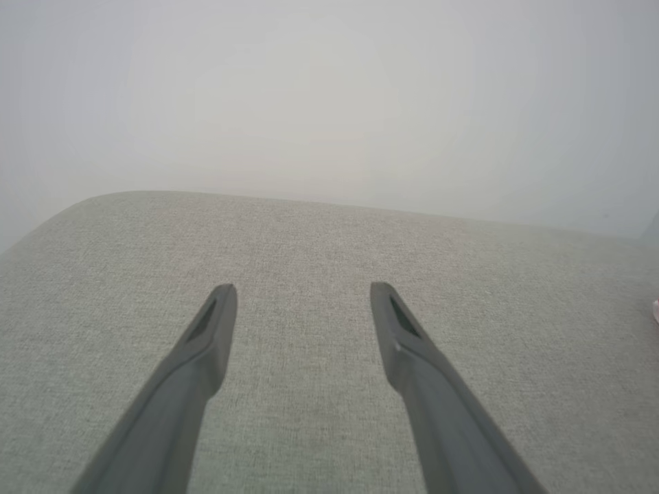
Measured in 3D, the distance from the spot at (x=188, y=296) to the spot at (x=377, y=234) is 7.9 inches.
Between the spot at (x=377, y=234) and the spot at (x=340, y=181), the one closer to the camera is the spot at (x=377, y=234).
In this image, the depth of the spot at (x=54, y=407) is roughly 7.0 inches.
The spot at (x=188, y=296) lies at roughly 10.1 inches from the camera.
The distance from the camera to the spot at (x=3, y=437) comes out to 6.4 inches.
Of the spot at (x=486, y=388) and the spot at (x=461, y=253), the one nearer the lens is the spot at (x=486, y=388).
